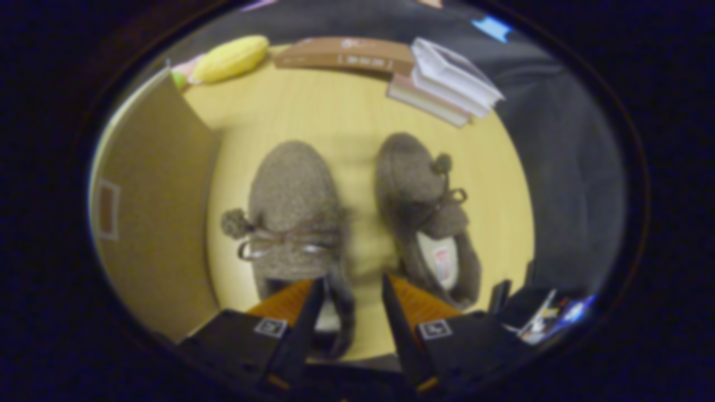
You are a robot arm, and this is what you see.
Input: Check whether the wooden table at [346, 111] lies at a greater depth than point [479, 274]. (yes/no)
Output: yes
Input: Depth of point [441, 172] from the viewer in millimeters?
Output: The distance between the lens and point [441, 172] is 160mm.
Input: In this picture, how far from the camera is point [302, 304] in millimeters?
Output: The distance from the camera to point [302, 304] is 93mm.
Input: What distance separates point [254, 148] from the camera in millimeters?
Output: Along the camera's viewing axis, point [254, 148] is 193mm out.
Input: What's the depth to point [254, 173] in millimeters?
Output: The distance between the lens and point [254, 173] is 187mm.
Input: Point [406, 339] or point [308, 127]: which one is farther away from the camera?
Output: Between point [406, 339] and point [308, 127], the more distant from the lens is point [308, 127].
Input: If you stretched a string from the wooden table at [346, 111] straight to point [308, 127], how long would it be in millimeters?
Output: Point [308, 127] lies at a distance from the wooden table at [346, 111] of about 68mm.
